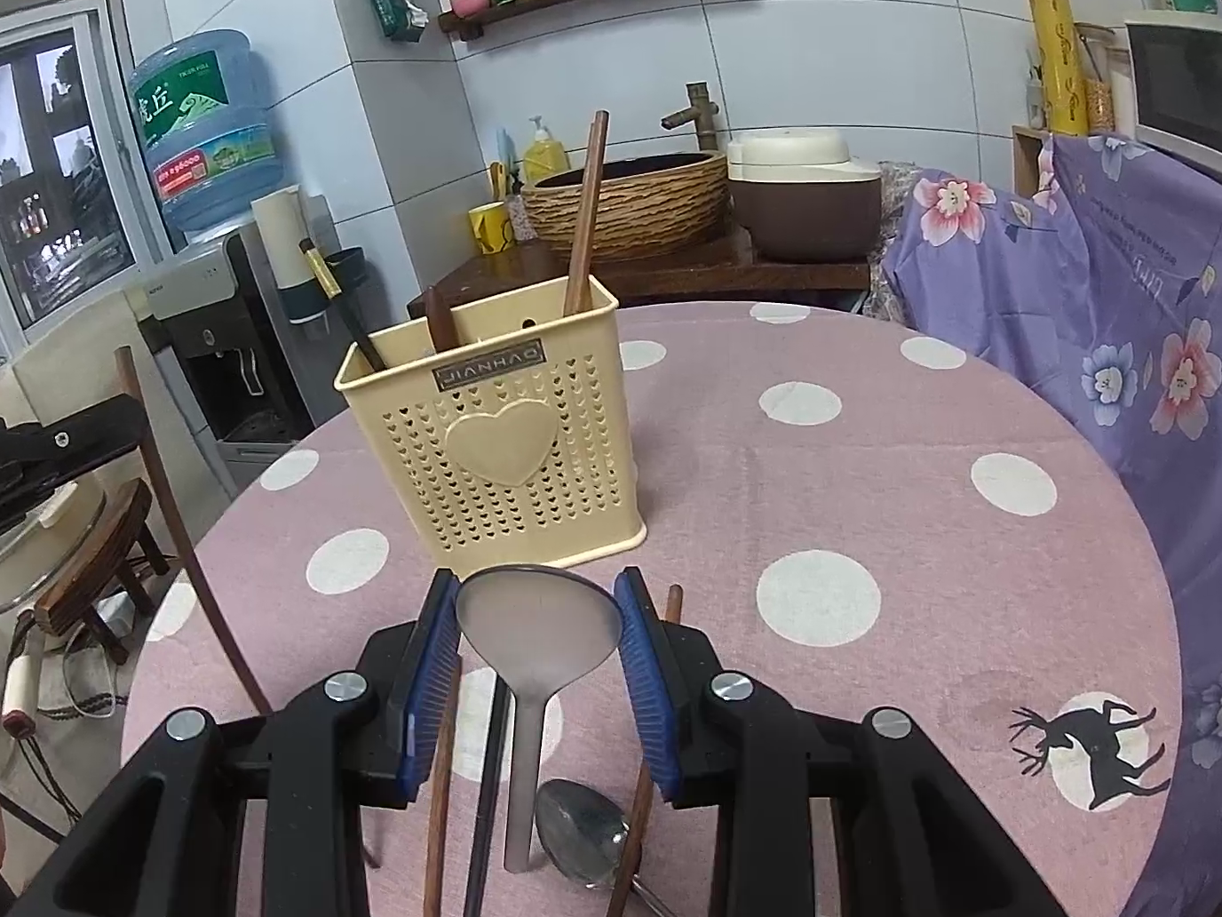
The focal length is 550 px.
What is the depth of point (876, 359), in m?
0.438
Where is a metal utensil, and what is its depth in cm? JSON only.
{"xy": [583, 827], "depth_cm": 18.3}
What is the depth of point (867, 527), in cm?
28.8
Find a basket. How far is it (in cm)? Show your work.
Position in the image: (499, 442)
Edge pixels: (385, 474), (625, 403)
Apparent size = √((625 − 385)² + (474 − 403)²) = 250 px
Real size ≈ 13.1 cm
Distance from the camera = focal length × real size / apparent size = 550 × 13.1 / 250 = 28.8 cm
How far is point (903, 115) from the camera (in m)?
0.808
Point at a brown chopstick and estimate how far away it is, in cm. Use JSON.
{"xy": [677, 594], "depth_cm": 28.8}
